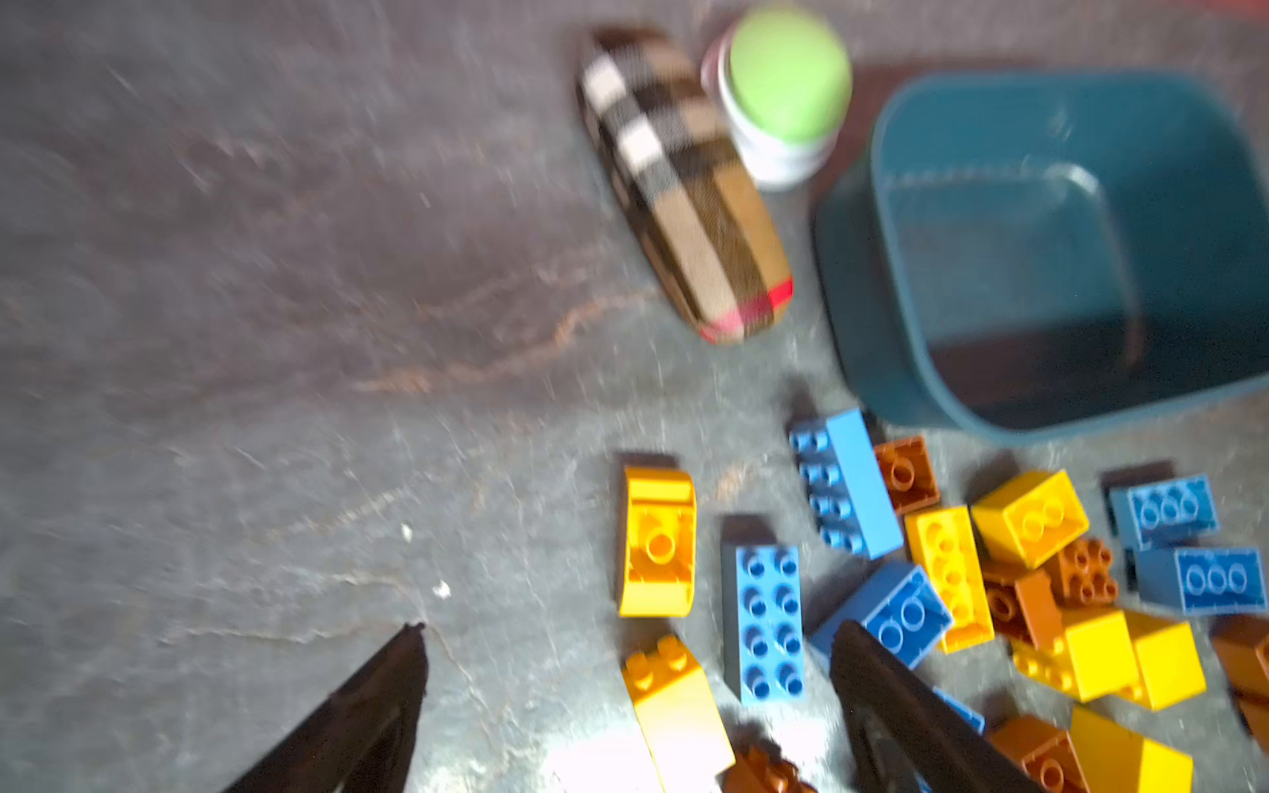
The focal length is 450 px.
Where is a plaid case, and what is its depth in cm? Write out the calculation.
Location: (689, 199)
Opposite edges: (621, 207), (736, 152)
Span in the image = √((736 - 621)² + (207 - 152)²) = 127 px
Real span ≈ 6.1 cm
Distance from the camera = focal length · real span / span in the image = 450 · 6.1 / 127 = 21.6 cm
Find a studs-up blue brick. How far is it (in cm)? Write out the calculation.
Location: (830, 444)
Opposite edges: (809, 500), (882, 475)
Span in the image = √((882 - 809)² + (500 - 475)²) = 77 px
Real span ≈ 3.6 cm
Distance from the camera = focal length · real span / span in the image = 450 · 3.6 / 77 = 21.0 cm
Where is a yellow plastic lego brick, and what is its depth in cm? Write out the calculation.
Location: (1028, 516)
Opposite edges: (984, 543), (1077, 497)
Span in the image = √((1077 - 984)² + (543 - 497)²) = 104 px
Real span ≈ 5.6 cm
Distance from the camera = focal length · real span / span in the image = 450 · 5.6 / 104 = 24.2 cm
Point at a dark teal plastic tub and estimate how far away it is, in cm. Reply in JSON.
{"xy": [1041, 229], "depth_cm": 28.9}
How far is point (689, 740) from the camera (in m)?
0.184
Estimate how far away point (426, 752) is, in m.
0.191
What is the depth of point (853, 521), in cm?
21.3
